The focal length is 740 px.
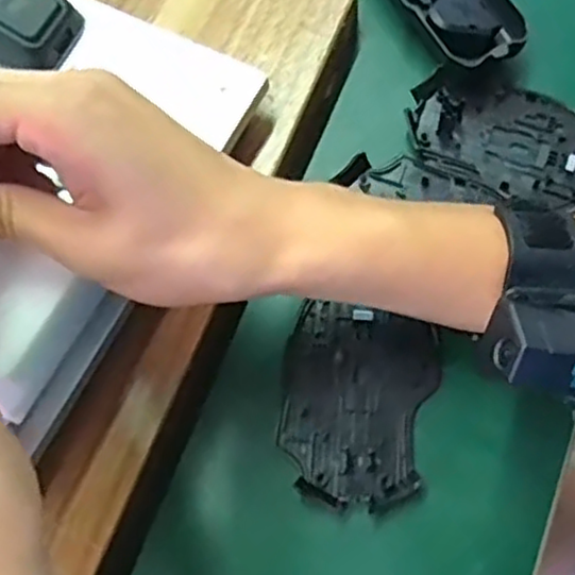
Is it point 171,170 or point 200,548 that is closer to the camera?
point 171,170

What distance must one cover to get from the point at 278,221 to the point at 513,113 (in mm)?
205

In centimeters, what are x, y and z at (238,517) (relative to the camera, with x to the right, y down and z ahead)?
(-2.3, 11.2, 36.2)

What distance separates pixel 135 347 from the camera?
35.1 centimetres

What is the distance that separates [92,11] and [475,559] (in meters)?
0.324

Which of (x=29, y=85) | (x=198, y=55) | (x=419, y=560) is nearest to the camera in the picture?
(x=29, y=85)

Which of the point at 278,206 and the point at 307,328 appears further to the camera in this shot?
the point at 307,328

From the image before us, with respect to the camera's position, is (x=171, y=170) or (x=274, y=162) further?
(x=274, y=162)

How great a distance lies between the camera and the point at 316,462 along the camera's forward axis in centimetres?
34.8

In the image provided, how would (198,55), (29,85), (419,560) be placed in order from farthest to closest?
1. (198,55)
2. (419,560)
3. (29,85)

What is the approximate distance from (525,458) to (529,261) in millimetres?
121

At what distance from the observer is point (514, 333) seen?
0.858ft

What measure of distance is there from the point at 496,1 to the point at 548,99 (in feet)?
0.204

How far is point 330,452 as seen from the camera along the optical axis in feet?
1.147

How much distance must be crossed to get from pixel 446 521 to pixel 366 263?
0.142m

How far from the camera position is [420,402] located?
35.8 centimetres

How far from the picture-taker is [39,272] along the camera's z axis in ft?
0.983

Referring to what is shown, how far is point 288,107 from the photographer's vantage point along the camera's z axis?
0.389m

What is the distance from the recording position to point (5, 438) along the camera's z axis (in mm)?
241

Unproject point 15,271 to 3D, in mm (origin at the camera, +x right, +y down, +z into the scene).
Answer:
(-102, -6, 298)

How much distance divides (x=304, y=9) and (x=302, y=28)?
12mm

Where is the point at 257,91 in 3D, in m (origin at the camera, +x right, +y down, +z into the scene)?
(-0.013, -0.095, 0.367)

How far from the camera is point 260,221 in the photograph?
26.7 centimetres
